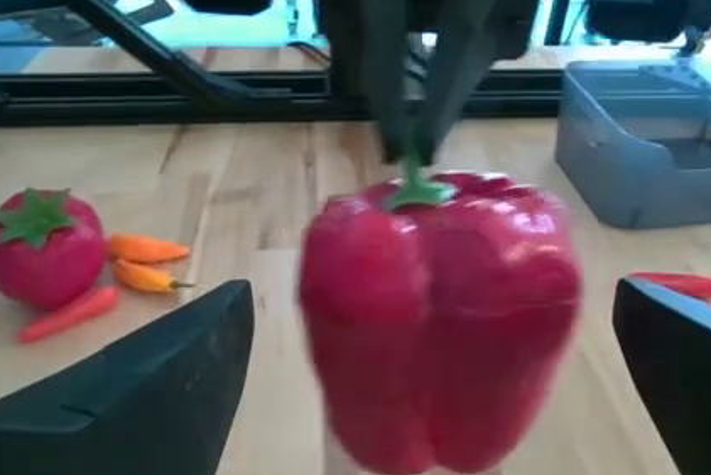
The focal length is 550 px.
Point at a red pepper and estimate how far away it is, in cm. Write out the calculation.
Location: (439, 284)
Opposite edges: (309, 347), (578, 303)
Apparent size = sqrt((578 - 309)^2 + (347 - 303)^2) = 273 px
Actual size: about 5.6 cm
Depth = focal length * actual size / apparent size = 550 * 5.6 / 273 = 11.3 cm
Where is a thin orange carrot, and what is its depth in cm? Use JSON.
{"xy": [147, 278], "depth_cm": 34.6}
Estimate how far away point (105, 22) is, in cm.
45.4
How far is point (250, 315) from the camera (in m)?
0.106
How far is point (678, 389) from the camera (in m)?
0.086
